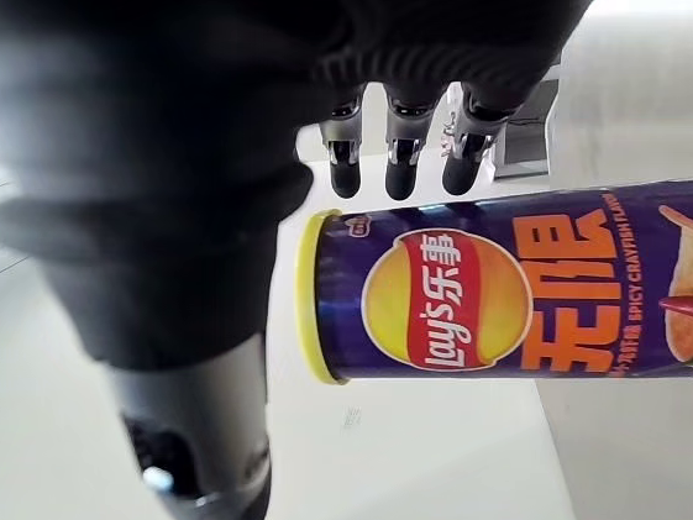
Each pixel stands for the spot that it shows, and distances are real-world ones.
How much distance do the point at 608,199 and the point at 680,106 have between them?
320mm

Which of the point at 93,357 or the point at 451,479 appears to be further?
the point at 451,479

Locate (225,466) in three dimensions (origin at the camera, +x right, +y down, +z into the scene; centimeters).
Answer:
(-2.3, 4.0, 7.3)

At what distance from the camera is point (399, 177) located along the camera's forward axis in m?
0.191

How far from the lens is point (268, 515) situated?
58.0 cm

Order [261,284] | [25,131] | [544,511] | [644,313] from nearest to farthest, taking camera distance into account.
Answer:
[25,131] → [261,284] → [644,313] → [544,511]

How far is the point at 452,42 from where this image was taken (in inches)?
2.56

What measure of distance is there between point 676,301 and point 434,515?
581mm

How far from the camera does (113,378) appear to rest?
66mm

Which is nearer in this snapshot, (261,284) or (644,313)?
(261,284)

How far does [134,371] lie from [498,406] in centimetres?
69.9

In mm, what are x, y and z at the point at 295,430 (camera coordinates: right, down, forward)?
(-91, 305, 670)

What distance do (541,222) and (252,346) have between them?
0.083 m

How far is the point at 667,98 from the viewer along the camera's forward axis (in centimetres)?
33.1

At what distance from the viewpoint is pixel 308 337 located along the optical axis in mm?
121

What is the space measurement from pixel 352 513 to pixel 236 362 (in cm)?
61.5

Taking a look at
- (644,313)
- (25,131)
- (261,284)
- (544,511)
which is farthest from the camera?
(544,511)

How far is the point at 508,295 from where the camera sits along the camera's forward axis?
4.03 inches

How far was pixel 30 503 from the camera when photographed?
634 millimetres

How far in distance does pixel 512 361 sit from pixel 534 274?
0.029m

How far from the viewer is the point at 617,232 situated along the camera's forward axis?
0.324 ft

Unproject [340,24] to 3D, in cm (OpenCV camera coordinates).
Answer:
(-0.1, -3.3, 5.3)

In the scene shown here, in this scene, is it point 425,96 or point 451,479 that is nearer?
point 425,96
